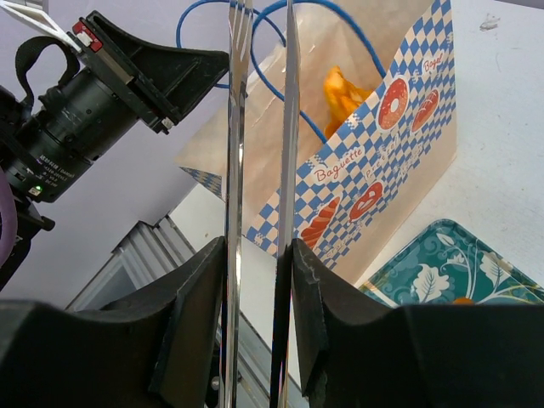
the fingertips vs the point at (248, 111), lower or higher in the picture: lower
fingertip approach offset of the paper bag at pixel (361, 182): 157 millimetres
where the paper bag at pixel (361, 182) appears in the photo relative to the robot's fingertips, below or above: above
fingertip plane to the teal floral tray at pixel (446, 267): 142 millimetres
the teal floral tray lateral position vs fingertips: right: 242 millimetres
